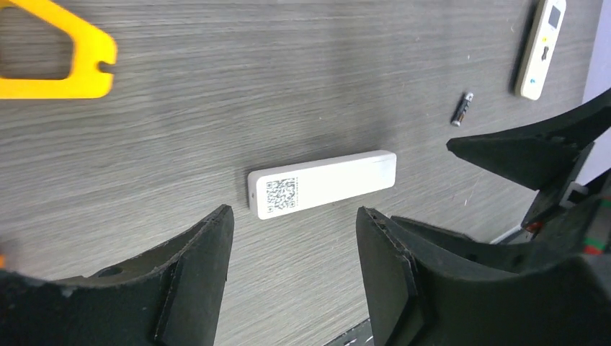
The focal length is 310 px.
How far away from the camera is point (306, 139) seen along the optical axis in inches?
10.69

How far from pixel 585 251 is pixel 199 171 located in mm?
225

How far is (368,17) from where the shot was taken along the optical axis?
0.277 meters

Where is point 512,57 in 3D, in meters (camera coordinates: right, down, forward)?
(0.279, -0.157, 0.416)

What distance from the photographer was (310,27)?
249mm

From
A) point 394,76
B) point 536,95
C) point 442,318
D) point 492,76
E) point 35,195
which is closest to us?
point 442,318

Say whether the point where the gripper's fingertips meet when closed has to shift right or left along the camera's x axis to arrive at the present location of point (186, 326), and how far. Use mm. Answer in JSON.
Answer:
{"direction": "left", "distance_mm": 29}

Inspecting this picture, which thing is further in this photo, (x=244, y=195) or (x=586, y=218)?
(x=244, y=195)

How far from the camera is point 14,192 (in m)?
0.175

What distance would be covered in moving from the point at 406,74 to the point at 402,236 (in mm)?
257

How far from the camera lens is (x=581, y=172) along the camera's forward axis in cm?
21.4

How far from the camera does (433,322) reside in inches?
2.71

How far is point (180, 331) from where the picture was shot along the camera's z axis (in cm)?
8.0

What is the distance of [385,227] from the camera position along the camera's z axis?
11.2cm

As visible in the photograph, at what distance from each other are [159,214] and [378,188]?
19.5 centimetres

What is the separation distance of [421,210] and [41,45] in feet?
1.245

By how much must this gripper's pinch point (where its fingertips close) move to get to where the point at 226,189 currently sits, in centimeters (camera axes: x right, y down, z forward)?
(-5.9, -0.6, 9.4)

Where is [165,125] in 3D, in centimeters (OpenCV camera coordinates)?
(-9.5, -3.2, 20.9)

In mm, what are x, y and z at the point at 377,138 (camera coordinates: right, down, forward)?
(73, -35, 317)

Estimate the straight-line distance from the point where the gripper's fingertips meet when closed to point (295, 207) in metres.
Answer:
0.107

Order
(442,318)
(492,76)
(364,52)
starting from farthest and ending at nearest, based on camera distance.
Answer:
(492,76) > (364,52) > (442,318)

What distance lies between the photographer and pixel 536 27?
40.2 cm

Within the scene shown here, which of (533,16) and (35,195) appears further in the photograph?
(533,16)

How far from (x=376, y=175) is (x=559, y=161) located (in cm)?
13.8

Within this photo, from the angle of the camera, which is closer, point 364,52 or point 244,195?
point 244,195

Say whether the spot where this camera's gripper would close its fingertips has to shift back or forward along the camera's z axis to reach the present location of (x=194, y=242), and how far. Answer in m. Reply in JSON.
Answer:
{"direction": "back", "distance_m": 0.053}
